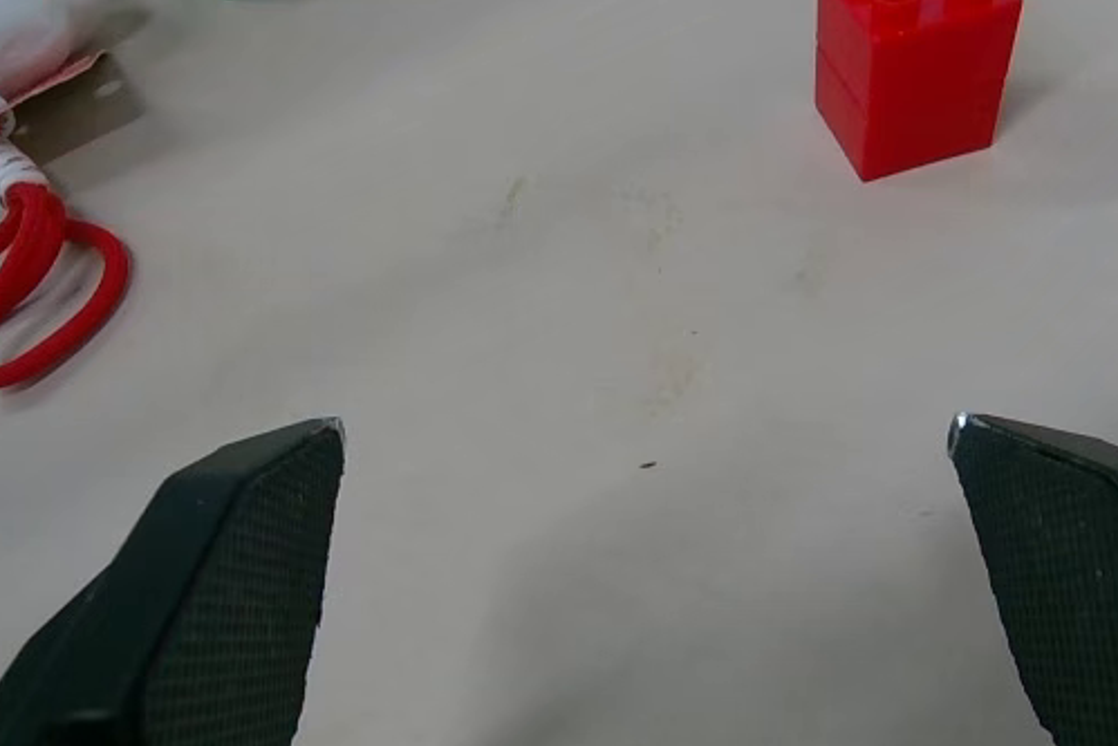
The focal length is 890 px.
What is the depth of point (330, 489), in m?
0.10
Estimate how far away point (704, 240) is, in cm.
18.6
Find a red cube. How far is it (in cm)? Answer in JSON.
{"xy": [917, 48], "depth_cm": 16.9}
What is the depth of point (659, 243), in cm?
18.8
